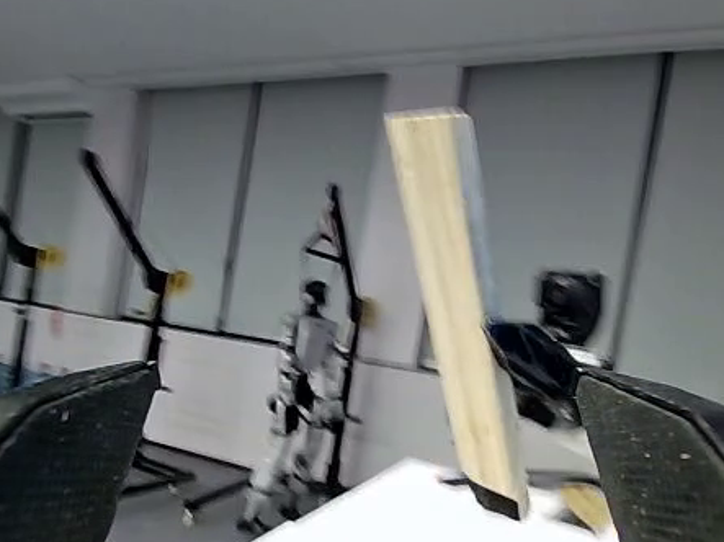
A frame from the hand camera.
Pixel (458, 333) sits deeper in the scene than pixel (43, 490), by 27.0cm.
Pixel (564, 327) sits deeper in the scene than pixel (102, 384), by 23.1cm.
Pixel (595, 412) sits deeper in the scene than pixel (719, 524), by 3.2cm.
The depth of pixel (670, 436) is 6.5cm.
